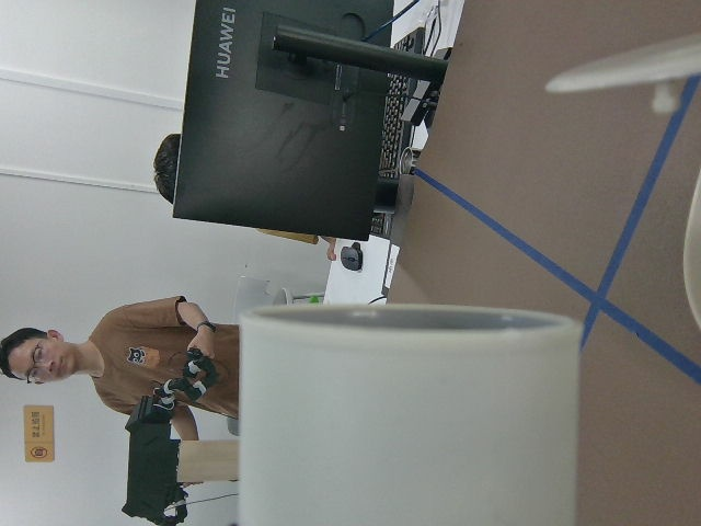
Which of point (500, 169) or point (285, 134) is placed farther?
point (285, 134)

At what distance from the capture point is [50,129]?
2.312 metres

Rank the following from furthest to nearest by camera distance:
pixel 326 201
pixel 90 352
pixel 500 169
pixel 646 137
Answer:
pixel 90 352
pixel 326 201
pixel 500 169
pixel 646 137

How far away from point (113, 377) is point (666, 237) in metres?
2.175

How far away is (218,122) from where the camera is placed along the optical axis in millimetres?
757

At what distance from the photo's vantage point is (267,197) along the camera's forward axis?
2.591 ft

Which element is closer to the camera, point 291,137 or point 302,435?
point 302,435

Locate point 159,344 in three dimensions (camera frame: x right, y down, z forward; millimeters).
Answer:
(-779, 337, 2051)

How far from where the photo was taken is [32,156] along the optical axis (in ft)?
7.628

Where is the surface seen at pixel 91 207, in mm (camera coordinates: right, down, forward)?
(-1275, -263, 2479)

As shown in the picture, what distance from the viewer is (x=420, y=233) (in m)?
0.740

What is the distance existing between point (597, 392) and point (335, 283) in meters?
1.129

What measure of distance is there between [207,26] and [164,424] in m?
1.236

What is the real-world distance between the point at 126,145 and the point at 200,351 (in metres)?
1.158

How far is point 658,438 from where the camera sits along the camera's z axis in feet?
1.142

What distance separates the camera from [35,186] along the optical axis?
237.6 cm

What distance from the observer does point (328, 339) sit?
0.410 feet

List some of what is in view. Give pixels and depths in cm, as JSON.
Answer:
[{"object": "cup", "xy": [405, 416], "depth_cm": 12.2}, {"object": "monitor", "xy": [286, 110], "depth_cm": 79.2}]
